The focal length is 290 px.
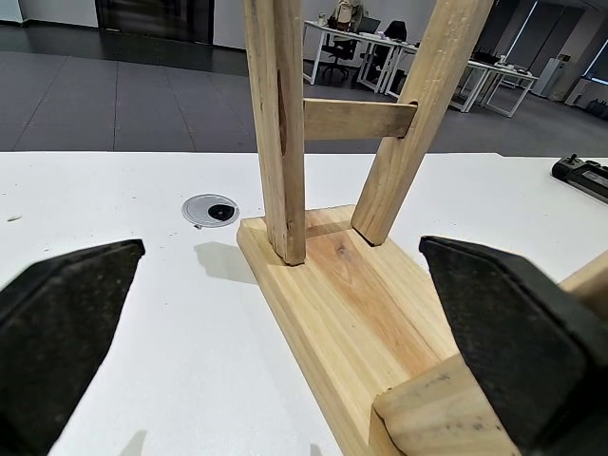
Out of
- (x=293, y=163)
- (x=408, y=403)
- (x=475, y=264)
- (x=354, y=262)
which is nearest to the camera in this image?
(x=475, y=264)

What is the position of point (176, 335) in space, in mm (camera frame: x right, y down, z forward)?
(-84, 67, 197)

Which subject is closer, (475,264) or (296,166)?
(475,264)

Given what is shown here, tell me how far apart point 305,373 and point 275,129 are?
0.161 metres

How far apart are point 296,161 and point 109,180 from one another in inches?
9.52

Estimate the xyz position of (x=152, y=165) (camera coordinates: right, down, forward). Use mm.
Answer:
(-185, -91, 363)

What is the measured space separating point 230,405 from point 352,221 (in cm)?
20.5

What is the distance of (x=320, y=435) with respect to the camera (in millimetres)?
169

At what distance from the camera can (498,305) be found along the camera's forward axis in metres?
0.064

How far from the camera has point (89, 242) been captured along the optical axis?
246mm

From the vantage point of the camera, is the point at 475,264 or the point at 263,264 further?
the point at 263,264

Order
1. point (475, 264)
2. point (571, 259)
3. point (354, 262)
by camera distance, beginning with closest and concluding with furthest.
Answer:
point (475, 264) < point (354, 262) < point (571, 259)

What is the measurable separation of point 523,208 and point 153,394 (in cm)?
61.9

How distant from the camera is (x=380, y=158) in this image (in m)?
0.264

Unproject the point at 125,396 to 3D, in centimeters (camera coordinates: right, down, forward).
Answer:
(-9.9, 9.0, 16.4)

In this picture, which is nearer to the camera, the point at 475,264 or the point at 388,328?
the point at 475,264

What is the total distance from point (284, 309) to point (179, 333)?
0.243 feet

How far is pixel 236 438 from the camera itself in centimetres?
15.9

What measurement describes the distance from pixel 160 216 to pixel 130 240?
220 mm

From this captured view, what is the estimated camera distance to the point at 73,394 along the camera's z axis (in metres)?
0.067

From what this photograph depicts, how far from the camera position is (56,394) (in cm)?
6.3

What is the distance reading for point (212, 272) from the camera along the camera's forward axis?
0.809 ft

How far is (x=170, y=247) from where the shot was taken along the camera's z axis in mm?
260
